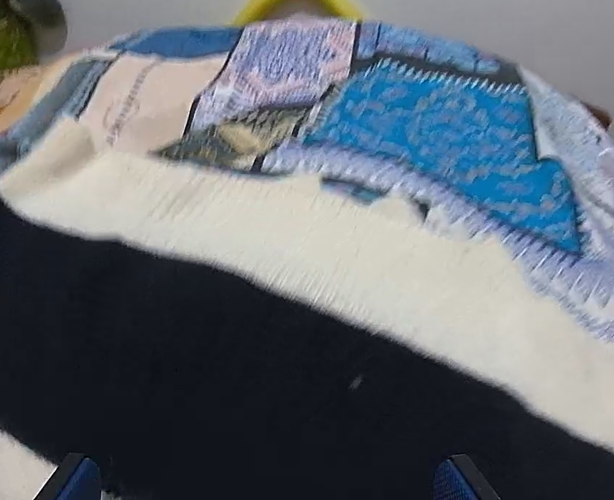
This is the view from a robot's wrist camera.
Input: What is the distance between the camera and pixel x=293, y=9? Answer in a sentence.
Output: The distance from the camera to pixel x=293, y=9 is 126.2 centimetres.
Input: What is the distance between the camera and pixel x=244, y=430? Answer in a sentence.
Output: The distance from the camera to pixel x=244, y=430 is 14.3 centimetres.
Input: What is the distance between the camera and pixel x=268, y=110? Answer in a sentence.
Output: The distance from the camera to pixel x=268, y=110 is 45.7 centimetres.
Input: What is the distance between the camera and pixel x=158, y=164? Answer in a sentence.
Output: The distance from the camera to pixel x=158, y=164 is 26.7 centimetres.
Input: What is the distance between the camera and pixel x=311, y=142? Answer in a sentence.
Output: The distance from the camera to pixel x=311, y=142 is 35.4 centimetres.
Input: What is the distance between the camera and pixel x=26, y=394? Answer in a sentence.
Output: The distance from the camera to pixel x=26, y=394 is 14.1 centimetres.
